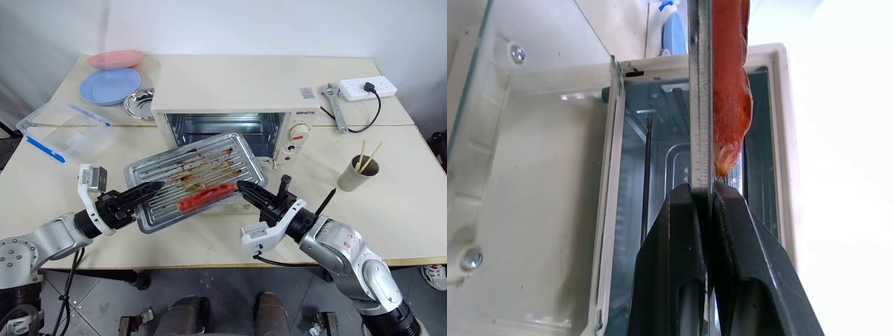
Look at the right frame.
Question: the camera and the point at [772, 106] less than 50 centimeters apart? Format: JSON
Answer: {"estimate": true}

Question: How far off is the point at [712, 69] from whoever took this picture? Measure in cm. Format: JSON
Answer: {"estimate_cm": 7.8}

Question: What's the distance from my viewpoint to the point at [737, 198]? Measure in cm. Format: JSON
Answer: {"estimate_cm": 7.9}

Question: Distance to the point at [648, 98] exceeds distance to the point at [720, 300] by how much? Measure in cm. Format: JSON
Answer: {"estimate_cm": 22.8}

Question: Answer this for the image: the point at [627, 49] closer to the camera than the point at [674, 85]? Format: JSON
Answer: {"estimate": false}

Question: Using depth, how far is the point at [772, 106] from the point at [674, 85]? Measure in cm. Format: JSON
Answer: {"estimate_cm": 9.5}

